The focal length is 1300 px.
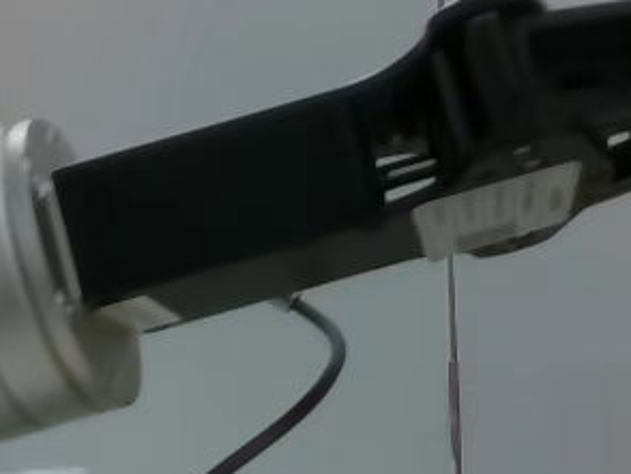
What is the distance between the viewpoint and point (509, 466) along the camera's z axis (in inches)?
23.68

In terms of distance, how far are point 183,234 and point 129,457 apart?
60.9 centimetres

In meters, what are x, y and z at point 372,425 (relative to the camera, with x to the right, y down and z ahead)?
(0.029, 0.097, 0.663)

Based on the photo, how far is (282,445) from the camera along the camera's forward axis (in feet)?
2.321

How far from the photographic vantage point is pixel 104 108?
0.829 meters

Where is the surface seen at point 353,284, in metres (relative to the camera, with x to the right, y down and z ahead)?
(0.020, 0.025, 0.678)

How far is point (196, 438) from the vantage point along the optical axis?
75.4 centimetres

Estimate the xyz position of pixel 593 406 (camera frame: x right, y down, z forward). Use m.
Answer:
(0.124, 0.076, 0.572)

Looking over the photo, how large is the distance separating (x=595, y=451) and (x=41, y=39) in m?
0.487

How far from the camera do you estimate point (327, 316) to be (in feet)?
2.260

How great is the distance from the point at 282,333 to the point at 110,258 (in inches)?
19.87

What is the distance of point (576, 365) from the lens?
57.9cm

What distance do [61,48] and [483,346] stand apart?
0.387 m

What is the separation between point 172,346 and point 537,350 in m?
0.258

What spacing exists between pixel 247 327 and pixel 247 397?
40 millimetres

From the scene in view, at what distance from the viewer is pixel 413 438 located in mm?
643

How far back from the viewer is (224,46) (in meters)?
0.757

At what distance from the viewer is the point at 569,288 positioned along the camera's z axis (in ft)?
1.919
